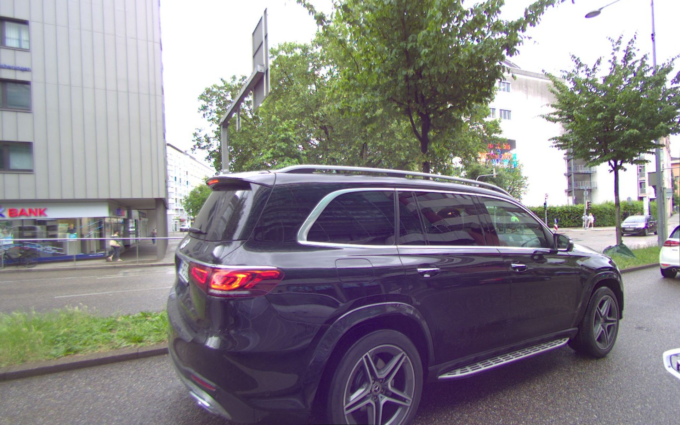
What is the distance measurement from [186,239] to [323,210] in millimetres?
971

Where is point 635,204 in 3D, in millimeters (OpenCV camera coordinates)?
(39385, -1404, 46942)

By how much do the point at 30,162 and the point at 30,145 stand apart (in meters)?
0.89

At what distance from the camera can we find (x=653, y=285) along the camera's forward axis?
7443 millimetres

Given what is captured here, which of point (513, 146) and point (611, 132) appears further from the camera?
point (513, 146)

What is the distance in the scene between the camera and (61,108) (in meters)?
18.9

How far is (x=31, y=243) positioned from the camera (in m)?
18.7

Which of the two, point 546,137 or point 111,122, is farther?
point 111,122

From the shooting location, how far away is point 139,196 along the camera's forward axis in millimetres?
23280

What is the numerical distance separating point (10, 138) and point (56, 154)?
2052 millimetres

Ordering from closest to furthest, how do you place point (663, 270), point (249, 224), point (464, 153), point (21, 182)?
point (249, 224)
point (663, 270)
point (21, 182)
point (464, 153)

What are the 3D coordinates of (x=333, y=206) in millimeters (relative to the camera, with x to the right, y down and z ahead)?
(-59, -55, 2270)

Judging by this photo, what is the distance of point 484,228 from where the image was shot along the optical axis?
3.00 m

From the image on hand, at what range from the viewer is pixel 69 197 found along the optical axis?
19.4m

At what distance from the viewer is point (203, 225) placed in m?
2.28

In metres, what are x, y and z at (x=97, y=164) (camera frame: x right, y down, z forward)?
(-13.76, -2.75, 19.58)

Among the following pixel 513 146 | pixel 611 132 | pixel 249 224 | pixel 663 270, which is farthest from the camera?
pixel 513 146

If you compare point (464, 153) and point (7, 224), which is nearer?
point (7, 224)

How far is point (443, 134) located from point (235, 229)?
20.7ft

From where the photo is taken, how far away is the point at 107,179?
19.8 metres

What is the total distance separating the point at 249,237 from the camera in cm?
205

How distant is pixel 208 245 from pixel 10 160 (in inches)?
924

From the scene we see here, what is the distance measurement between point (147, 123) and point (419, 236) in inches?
885
